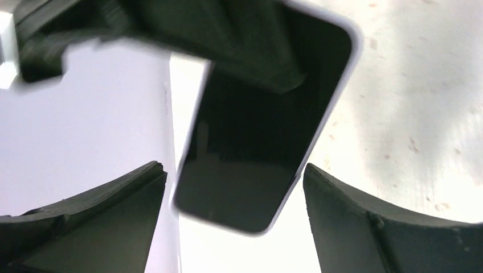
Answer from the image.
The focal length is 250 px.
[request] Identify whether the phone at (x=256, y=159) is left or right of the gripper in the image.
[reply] Right.
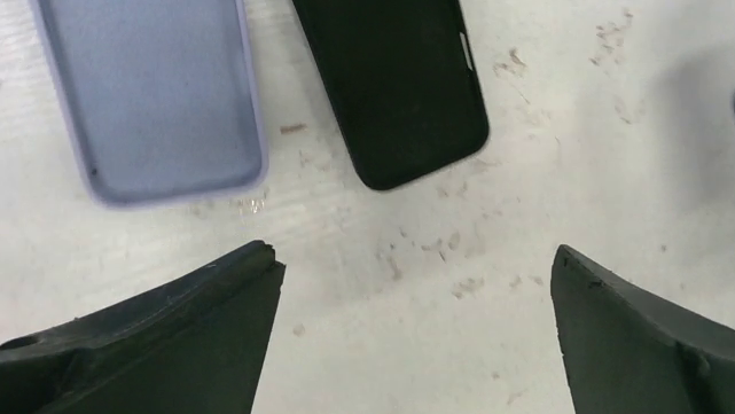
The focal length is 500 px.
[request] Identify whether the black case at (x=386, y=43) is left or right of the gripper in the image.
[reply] Left.
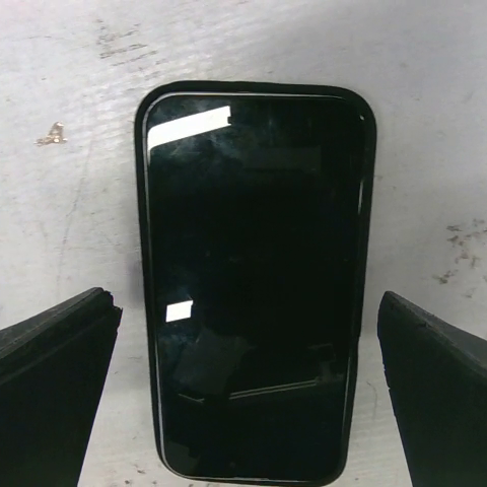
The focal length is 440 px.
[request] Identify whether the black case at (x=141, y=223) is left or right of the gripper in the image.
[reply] Left.
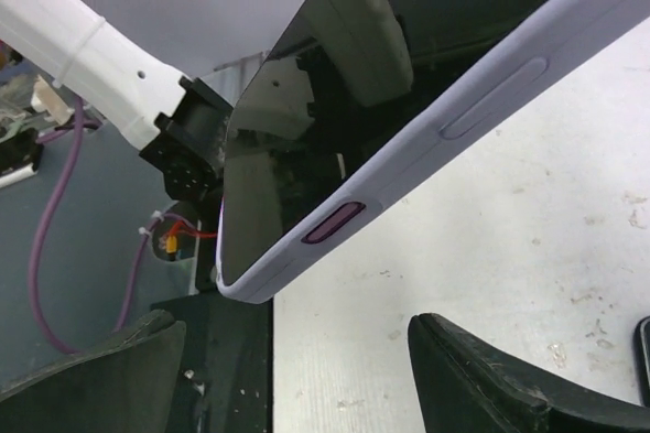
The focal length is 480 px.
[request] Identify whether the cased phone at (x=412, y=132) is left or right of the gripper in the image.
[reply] Right.
